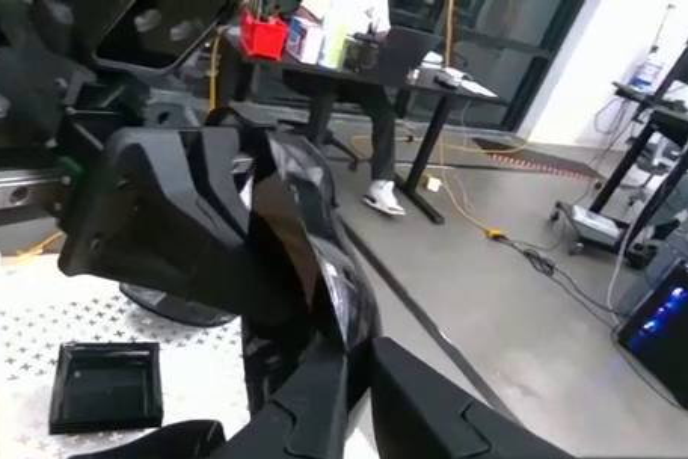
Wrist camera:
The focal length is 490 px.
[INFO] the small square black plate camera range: 29cm.
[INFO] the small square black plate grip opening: 6cm.
